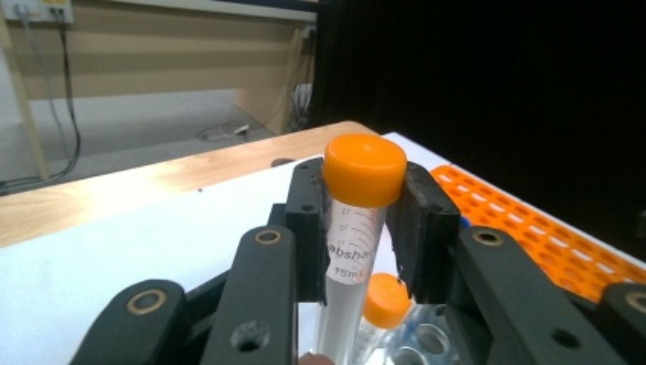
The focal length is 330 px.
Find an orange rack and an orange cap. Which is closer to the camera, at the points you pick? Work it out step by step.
Orange rack: at (584, 265), depth ≈ 31.9 cm
Orange cap: at (364, 163), depth ≈ 9.3 cm
Comparison: 9.3 < 31.9
Answer: orange cap
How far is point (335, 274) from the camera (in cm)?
11.1
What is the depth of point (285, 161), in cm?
50.3
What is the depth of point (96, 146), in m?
1.66
